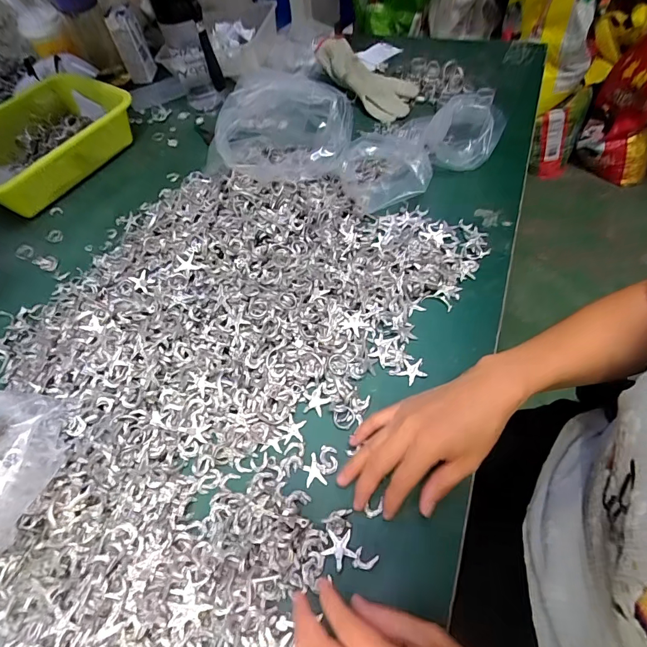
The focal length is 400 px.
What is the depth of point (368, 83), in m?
0.672
